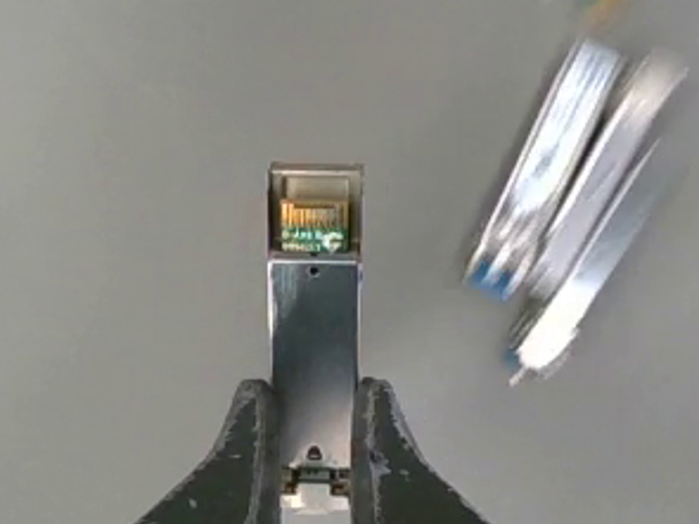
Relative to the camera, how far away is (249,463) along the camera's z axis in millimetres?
107

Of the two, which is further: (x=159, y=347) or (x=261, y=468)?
(x=159, y=347)

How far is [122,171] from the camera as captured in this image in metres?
0.223

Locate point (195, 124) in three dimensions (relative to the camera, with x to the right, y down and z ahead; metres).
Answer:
(-0.037, -0.033, 0.222)

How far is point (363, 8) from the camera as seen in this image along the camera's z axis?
0.715ft

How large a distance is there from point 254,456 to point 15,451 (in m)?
0.149

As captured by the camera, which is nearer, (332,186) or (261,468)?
(261,468)

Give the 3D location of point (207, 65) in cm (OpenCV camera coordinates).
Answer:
(-3.3, -4.6, 21.9)

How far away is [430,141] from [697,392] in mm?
96

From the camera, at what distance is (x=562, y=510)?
9.67 inches

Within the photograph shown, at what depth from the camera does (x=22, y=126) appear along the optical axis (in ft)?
0.722

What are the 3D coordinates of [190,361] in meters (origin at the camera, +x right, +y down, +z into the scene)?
(-0.040, 0.025, 0.233)

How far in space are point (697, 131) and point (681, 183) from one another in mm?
13

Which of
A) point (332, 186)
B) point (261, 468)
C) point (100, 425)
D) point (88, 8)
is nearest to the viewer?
point (261, 468)

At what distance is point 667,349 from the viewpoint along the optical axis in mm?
238

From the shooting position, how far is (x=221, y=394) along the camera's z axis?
9.26 inches

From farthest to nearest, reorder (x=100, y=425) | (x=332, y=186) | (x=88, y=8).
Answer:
(x=100, y=425) > (x=88, y=8) > (x=332, y=186)

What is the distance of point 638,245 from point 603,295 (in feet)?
0.050

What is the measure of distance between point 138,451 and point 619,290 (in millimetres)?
129

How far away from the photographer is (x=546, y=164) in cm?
22.1

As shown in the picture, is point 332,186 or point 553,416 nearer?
point 332,186

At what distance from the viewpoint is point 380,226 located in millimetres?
228

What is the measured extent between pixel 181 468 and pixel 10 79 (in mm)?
105
